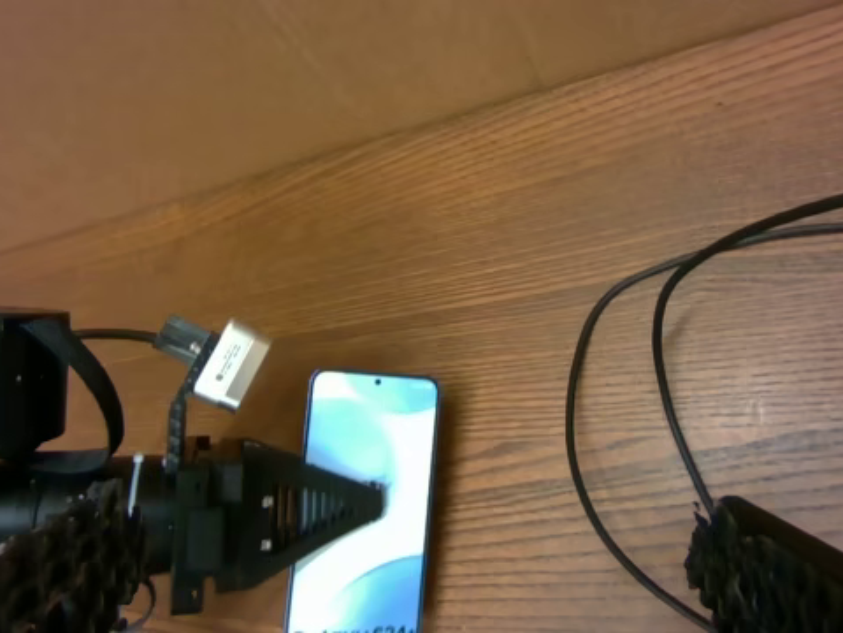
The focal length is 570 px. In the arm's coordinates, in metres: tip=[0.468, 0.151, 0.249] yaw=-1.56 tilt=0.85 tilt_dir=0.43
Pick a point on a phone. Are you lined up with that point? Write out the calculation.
Phone: at (357, 581)
Where the gripper would land if lowered straight down: (630, 515)
Error right in the image: about -0.152 m
Error up in the image: about -0.037 m
Image right, in the arm's axes = (cos(yaw), sin(yaw)) = (cos(-1.56), sin(-1.56)) = (0.011, -1.000)
Image up, in the arm's axes = (-sin(yaw), cos(yaw)) = (1.000, 0.011)
Move = error right * image right + error up * image up = -0.152 * (0.011, -1.000) + (-0.037) * (1.000, 0.011) = (-0.039, 0.152) m
Target = tip + move = (0.468, 0.151) + (-0.039, 0.152) = (0.429, 0.303) m
Length of the move = sqrt((-0.039)^2 + 0.152^2) = 0.157 m
Lined up (within 0.02 m)? 0.157 >= 0.02, so no
